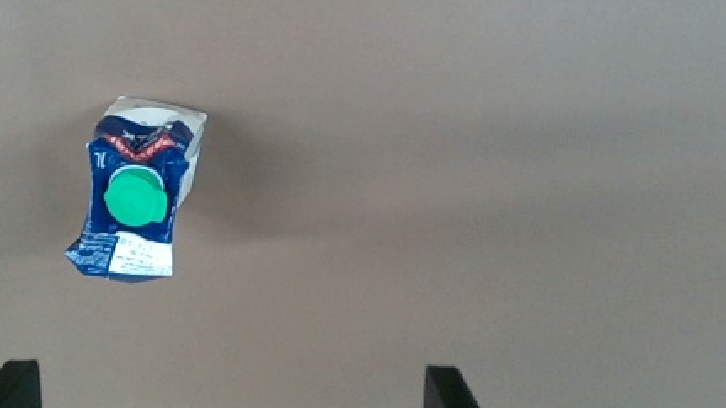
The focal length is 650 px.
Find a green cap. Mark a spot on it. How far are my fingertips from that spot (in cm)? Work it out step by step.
Where the fingertips would meet: pixel (239, 381), depth ≈ 16.4 cm
Green cap: pixel (137, 201), depth ≈ 36.6 cm
Forward = object depth - fingertip depth = 36.6 - 16.4 = 20.2 cm
Right of the fingertips ≈ -7.0 cm
Down from the fingertips ≈ -2.8 cm
Straight-line distance = √(forward² + right² + down²) = √(20.2² + (-7.0)² + (-2.8)²) = 21.6 cm
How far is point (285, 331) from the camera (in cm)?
59.6
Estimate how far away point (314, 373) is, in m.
0.61
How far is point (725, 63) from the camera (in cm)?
57.8
